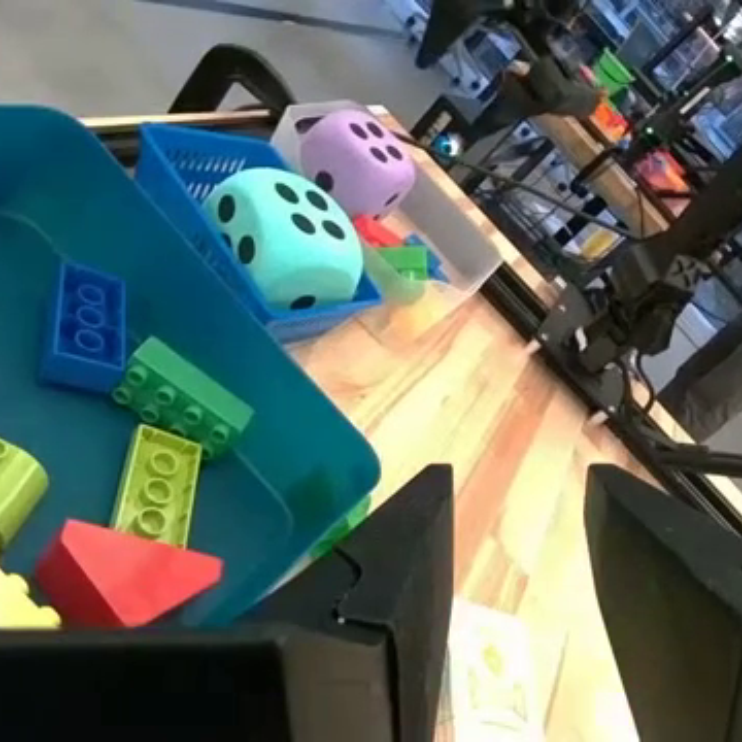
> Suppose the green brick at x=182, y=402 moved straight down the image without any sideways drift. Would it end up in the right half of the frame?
No.
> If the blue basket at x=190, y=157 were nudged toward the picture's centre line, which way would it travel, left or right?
Right.
